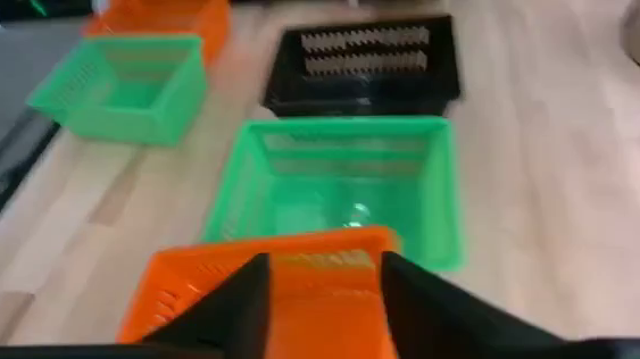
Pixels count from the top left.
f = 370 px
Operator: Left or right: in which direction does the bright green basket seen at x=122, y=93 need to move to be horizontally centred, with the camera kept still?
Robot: Right.
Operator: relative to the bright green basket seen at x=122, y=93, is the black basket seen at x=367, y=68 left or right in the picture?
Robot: Right.
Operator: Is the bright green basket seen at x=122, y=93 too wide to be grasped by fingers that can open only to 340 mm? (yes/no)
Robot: No.
